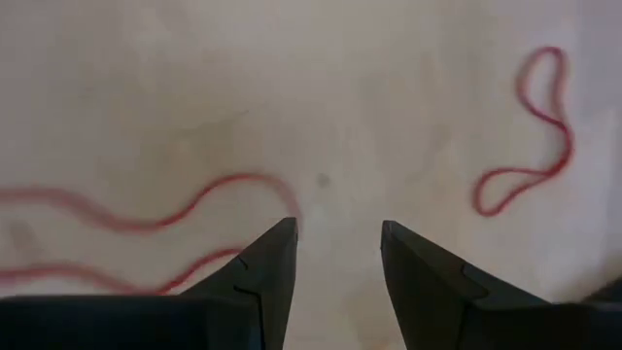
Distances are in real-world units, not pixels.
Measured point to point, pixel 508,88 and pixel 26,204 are 24.1 cm apart.
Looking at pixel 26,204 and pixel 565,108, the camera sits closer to pixel 26,204.
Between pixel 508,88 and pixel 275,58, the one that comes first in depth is pixel 275,58.
